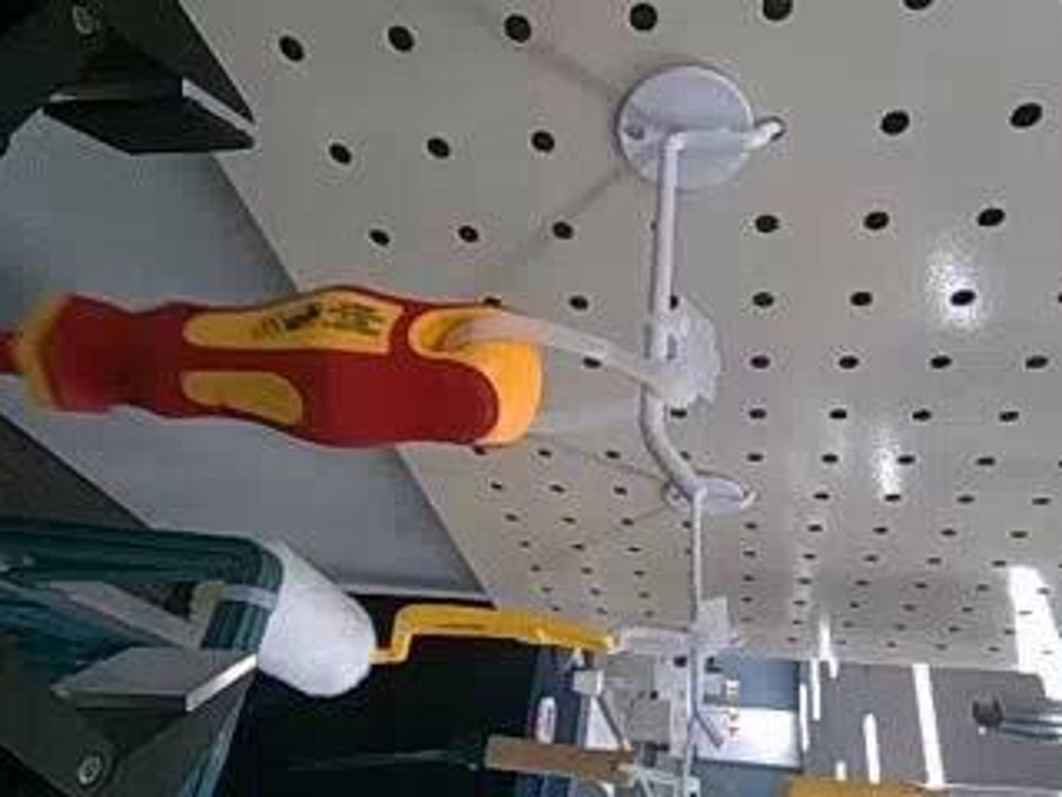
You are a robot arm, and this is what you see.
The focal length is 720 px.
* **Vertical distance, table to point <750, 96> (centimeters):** 3.0
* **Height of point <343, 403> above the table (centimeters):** 12.5
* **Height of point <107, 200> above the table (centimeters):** 0.0
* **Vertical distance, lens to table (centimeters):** 19.4
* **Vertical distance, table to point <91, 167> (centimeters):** 0.0
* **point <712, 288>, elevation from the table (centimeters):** 3.0
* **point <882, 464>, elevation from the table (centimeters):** 3.0
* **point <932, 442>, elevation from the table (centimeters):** 3.0
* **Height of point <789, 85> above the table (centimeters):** 3.0
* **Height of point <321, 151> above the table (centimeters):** 2.9
